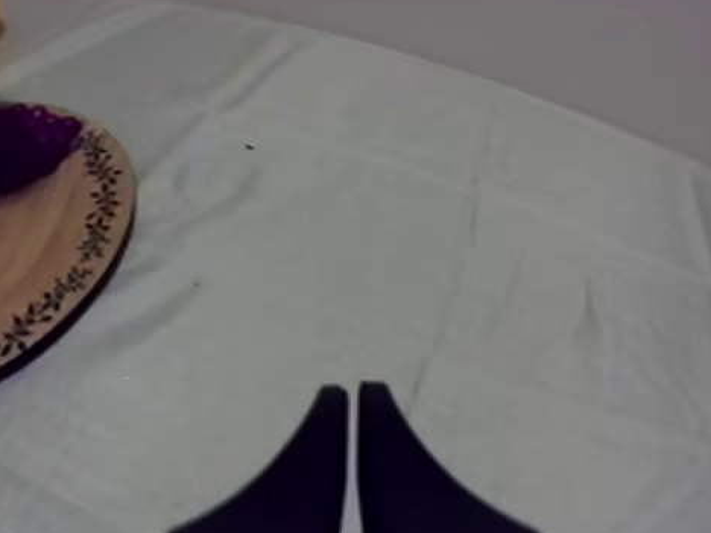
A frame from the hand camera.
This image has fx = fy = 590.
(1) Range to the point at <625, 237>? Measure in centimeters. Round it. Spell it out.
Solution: Forty-four centimetres
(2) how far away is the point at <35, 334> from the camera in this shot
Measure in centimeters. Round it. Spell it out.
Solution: Twenty-seven centimetres
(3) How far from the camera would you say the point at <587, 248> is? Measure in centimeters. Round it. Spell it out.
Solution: Forty-two centimetres
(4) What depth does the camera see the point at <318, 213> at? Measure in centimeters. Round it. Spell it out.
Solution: Thirty-nine centimetres
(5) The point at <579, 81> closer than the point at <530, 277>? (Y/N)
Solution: N
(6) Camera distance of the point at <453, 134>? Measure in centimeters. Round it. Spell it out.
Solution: Forty-nine centimetres
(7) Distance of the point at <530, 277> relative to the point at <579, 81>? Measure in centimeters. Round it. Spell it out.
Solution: Twenty-eight centimetres
